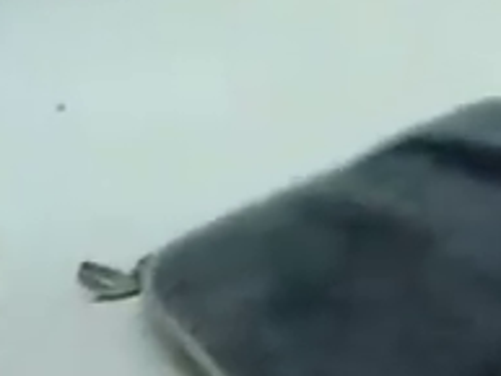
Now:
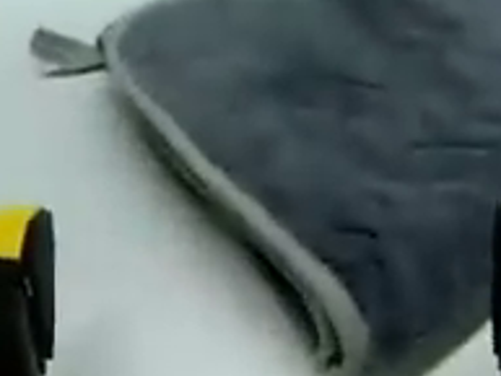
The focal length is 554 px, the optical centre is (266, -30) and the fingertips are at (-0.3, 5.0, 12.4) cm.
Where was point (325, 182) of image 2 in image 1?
out of view
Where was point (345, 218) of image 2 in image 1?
out of view
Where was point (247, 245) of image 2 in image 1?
out of view
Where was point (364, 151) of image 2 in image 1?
[350, 359]
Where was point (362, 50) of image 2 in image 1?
[349, 271]
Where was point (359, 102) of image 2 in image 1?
[347, 317]
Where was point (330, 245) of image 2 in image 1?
out of view
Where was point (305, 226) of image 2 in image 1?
out of view
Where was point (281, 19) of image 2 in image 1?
[284, 250]
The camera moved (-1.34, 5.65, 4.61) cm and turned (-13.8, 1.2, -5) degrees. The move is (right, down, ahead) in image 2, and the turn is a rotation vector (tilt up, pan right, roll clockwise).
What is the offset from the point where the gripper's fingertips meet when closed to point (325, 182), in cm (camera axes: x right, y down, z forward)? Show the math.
Same point in image 1: out of view, so can't triangulate
Estimated depth ≈ 15.4 cm
Right of the camera ≈ 1.7 cm
Down from the camera ≈ 6.3 cm
Offset = (right, down, depth) - fingertips = (1.7, 6.3, 15.4) - (-0.3, 5.0, 12.4) = (2.0, 1.3, 3.0) cm
Between the fingers? no
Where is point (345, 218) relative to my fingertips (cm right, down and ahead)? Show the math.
Same point in image 1: out of view, so can't triangulate
Estimated depth ≈ 14.0 cm
Right of the camera ≈ 2.1 cm
Down from the camera ≈ 6.8 cm
Offset = (right, down, depth) - fingertips = (2.1, 6.8, 14.0) - (-0.3, 5.0, 12.4) = (2.4, 1.8, 1.6) cm
Between the fingers? no
